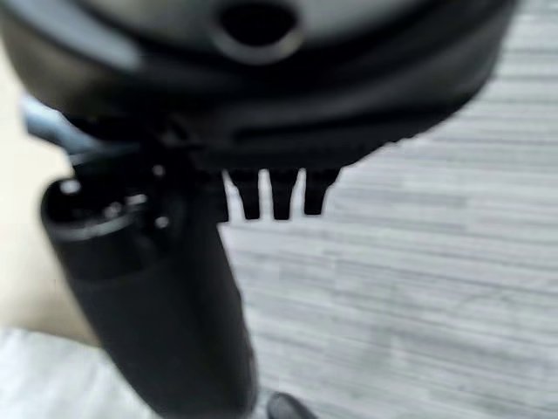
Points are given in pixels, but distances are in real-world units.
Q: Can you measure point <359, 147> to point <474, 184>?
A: 76.2cm
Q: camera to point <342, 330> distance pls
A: 64.1cm
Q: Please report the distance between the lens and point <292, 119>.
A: 5.3cm
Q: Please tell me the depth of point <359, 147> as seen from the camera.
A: 6.3cm
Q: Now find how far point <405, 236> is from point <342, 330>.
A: 28.5cm
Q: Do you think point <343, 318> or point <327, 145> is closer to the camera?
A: point <327, 145>
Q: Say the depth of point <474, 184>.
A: 65.8cm
